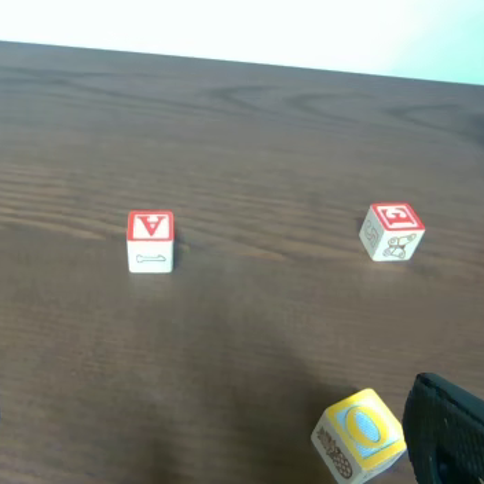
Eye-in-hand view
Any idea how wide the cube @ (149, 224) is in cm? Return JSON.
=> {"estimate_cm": 3.0}
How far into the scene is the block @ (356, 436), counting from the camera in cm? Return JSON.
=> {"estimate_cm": 20.2}
